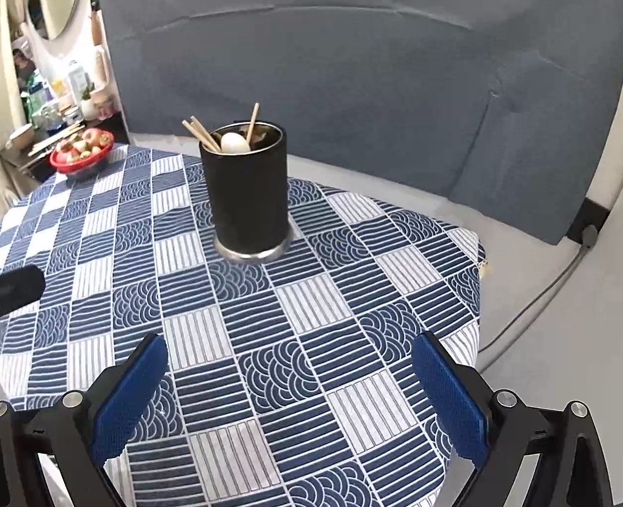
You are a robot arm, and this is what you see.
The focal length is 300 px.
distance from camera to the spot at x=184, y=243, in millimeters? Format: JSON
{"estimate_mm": 435}
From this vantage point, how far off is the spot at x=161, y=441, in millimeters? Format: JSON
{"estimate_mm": 236}
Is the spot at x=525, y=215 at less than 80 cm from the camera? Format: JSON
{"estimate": true}
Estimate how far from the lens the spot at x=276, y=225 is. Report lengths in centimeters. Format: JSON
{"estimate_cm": 39.7}
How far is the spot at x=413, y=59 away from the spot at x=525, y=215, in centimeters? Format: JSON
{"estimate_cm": 32.8}
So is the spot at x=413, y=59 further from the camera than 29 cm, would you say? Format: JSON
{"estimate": true}
